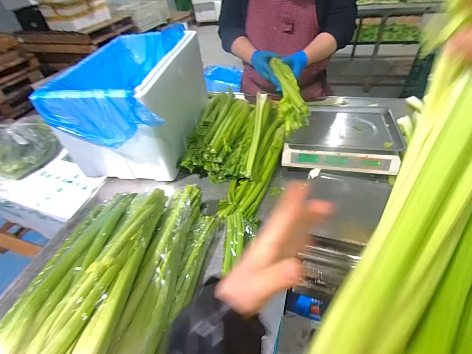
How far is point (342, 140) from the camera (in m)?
0.78
